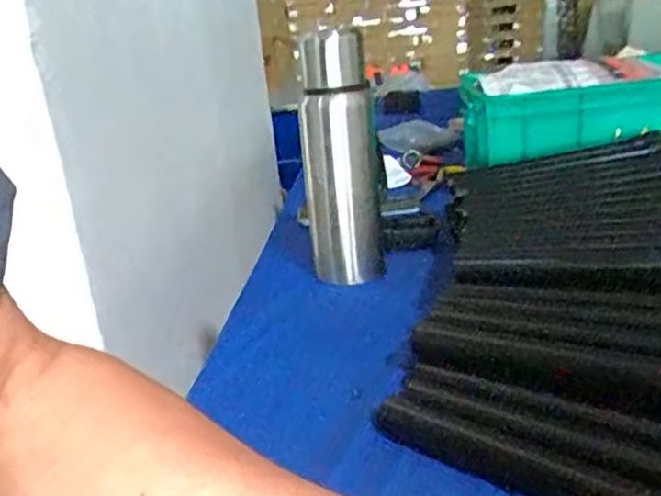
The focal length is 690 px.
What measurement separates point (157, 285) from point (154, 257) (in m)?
0.055

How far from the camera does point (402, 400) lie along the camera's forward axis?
432mm

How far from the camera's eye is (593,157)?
2.499 feet

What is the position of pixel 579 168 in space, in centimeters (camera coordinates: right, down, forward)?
(27.7, -8.8, 76.7)

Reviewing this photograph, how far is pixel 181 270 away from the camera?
1364 mm

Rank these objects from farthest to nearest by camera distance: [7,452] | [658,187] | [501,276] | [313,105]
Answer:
[658,187], [313,105], [501,276], [7,452]

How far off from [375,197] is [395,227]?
0.353 ft

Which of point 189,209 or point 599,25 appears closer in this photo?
point 189,209

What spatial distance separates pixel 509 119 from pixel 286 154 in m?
1.071

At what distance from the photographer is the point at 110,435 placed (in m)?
0.300

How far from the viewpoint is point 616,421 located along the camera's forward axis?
38.6 cm

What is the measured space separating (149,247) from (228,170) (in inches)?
9.60

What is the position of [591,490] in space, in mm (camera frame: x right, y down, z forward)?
(129, 119, 339)

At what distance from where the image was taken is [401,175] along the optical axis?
101.1cm

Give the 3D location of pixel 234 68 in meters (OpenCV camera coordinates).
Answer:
(-0.210, -0.392, 1.506)

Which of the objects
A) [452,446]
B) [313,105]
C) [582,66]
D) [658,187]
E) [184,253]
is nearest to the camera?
[452,446]

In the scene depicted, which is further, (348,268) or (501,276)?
(348,268)

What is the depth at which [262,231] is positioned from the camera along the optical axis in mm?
1472

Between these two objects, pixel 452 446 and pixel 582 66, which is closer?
pixel 452 446

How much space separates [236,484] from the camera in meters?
0.291

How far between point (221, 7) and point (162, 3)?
0.312 meters

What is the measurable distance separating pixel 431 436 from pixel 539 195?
0.450 meters

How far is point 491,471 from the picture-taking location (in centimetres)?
37.5
